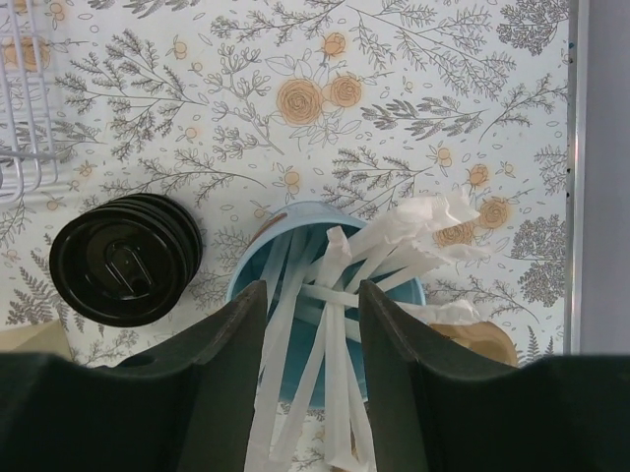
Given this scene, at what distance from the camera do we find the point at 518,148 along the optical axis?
354 mm

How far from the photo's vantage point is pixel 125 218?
0.844 ft

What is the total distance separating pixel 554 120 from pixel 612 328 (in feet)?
0.70

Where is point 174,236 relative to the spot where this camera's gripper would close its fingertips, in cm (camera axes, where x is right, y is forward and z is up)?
(-9.9, 12.8, 2.2)

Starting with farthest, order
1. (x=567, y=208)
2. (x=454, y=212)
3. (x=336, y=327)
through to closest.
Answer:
(x=567, y=208) → (x=336, y=327) → (x=454, y=212)

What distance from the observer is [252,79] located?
12.91 inches

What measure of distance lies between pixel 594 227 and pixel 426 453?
16.32 inches

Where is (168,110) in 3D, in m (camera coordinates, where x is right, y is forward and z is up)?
(-0.124, 0.326, 0.110)

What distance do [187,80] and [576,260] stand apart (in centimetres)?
40.3

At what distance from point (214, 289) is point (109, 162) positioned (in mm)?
141

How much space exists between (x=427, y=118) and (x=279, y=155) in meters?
0.14

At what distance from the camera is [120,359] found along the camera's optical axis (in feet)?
1.16

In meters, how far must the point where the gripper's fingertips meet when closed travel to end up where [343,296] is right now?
0.08

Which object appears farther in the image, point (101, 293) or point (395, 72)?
point (395, 72)

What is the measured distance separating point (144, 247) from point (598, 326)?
0.44 metres

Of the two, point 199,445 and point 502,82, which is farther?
point 502,82

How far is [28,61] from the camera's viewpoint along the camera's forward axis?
0.31 meters

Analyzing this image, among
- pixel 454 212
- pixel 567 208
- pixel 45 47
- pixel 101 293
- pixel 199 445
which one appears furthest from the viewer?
pixel 567 208

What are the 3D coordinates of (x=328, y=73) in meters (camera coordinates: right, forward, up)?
(0.011, 0.332, 0.144)

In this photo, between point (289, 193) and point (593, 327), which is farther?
point (593, 327)

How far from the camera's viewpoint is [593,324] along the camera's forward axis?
398 millimetres

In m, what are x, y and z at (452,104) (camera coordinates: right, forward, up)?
(0.122, 0.344, 0.121)

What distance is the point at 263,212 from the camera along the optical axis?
0.34 metres

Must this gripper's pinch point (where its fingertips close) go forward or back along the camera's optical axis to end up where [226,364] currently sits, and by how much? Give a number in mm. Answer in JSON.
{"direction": "back", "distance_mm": 64}

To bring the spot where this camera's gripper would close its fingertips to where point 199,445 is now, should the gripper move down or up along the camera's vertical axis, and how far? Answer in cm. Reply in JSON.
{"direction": "down", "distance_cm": 1.8}

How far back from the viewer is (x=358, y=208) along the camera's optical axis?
35.1cm

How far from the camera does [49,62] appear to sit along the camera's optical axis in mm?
314
